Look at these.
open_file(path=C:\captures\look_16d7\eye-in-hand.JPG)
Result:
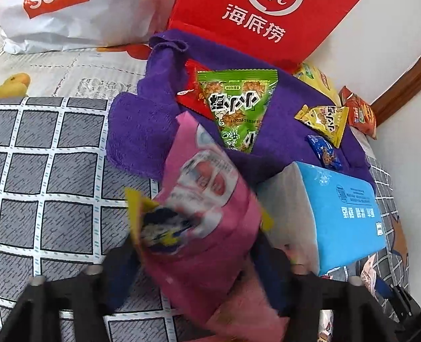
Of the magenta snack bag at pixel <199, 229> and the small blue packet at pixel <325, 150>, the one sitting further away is the small blue packet.
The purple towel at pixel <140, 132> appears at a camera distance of 12.7 cm.
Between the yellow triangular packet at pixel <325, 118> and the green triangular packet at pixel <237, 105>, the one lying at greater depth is the yellow triangular packet.
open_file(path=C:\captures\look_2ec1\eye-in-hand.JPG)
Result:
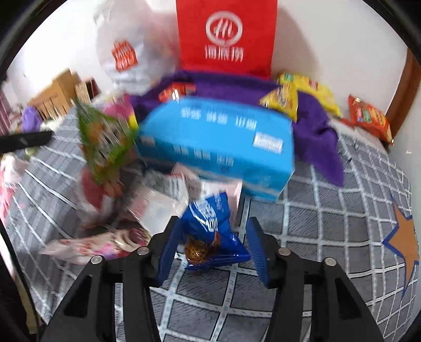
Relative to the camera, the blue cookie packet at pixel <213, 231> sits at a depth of 10.6 cm.
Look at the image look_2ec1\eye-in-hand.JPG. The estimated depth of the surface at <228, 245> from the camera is 10.3 cm.
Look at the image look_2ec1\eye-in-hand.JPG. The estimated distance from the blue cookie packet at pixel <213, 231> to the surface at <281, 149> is 8.8 cm.
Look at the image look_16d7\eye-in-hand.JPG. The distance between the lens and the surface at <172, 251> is 9.2 cm.
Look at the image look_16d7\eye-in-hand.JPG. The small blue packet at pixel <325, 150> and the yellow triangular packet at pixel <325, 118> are 5.8 cm apart.
